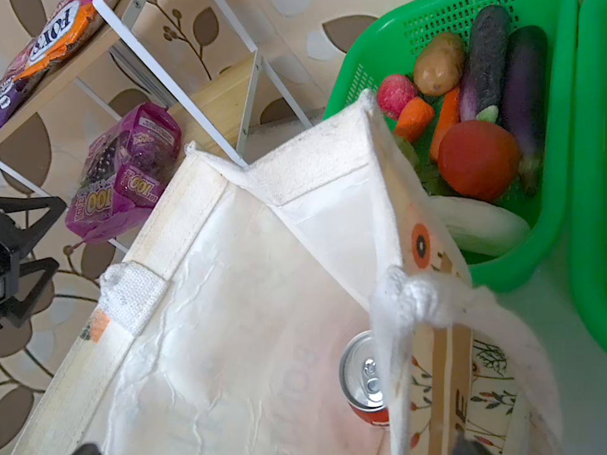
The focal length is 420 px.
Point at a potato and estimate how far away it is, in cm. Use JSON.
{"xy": [441, 58], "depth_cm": 49.6}
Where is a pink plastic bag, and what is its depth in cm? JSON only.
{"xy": [135, 153], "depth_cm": 54.5}
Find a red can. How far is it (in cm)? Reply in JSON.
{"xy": [358, 363], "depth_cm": 31.7}
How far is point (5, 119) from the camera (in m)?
0.495
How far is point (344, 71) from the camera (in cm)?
56.0
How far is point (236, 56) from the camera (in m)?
0.738
